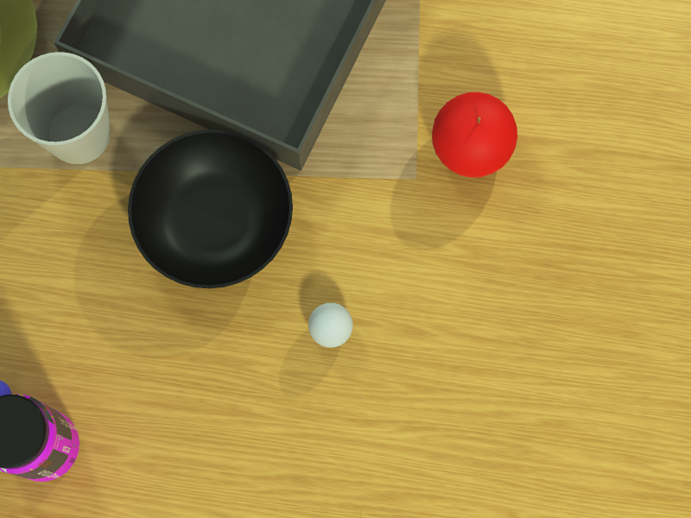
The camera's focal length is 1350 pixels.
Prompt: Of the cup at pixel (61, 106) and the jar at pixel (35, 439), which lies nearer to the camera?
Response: It looks like the jar is nearer.

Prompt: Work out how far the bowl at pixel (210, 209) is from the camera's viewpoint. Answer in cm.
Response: It's about 124 cm away.

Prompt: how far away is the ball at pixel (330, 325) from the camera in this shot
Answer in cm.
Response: I'd say 118 cm.

